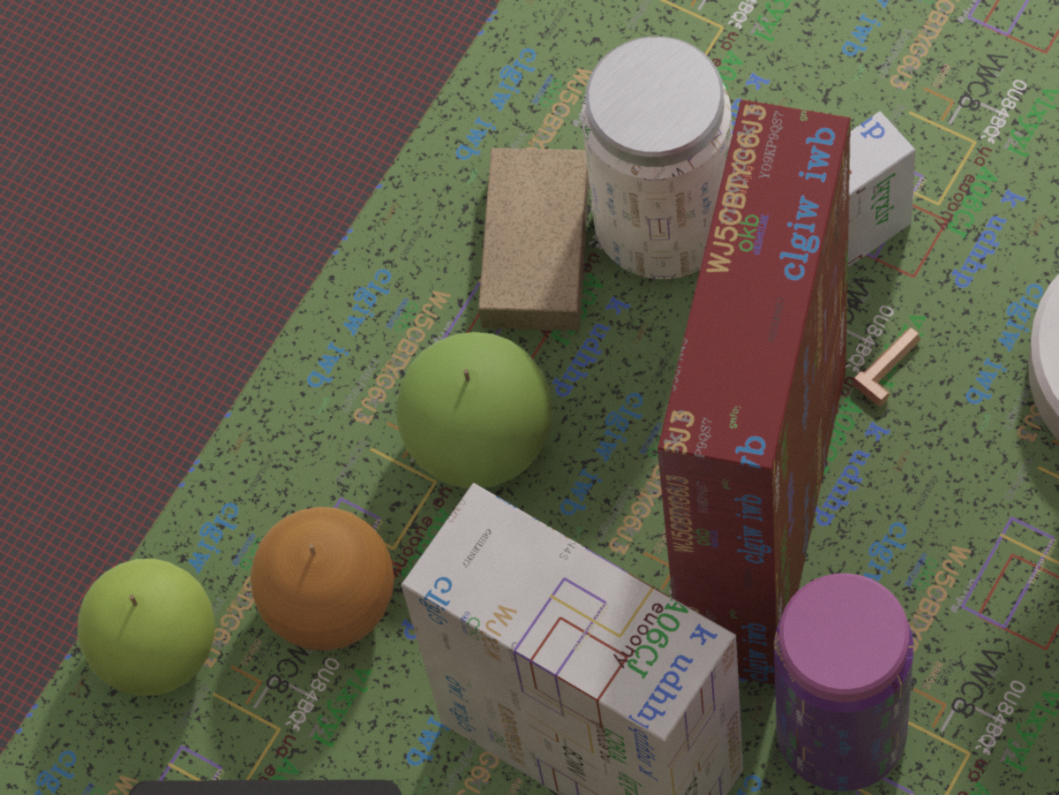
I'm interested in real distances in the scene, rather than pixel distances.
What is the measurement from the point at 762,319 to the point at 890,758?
0.289 meters

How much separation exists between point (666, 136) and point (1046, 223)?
9.89 inches

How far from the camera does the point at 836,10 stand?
78.17 inches

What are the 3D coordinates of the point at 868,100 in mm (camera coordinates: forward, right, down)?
(1959, 193, -169)

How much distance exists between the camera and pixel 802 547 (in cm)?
181.0

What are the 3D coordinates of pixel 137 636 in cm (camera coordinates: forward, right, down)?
(178.4, -20.4, 12.4)

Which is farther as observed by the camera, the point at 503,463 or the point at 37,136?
the point at 37,136

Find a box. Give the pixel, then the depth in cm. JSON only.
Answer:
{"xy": [572, 661], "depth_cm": 161.8}

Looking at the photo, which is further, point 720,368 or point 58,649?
point 58,649

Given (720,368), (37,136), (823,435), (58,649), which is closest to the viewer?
(720,368)

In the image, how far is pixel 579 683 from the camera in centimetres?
161.3

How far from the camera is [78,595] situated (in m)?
2.863

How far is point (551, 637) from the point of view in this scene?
5.328 feet

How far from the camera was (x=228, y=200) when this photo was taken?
3.012 metres

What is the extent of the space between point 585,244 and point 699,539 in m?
0.323

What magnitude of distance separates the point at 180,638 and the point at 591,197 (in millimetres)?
335

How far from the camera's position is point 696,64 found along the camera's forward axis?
1813 millimetres

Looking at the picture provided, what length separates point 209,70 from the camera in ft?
10.070
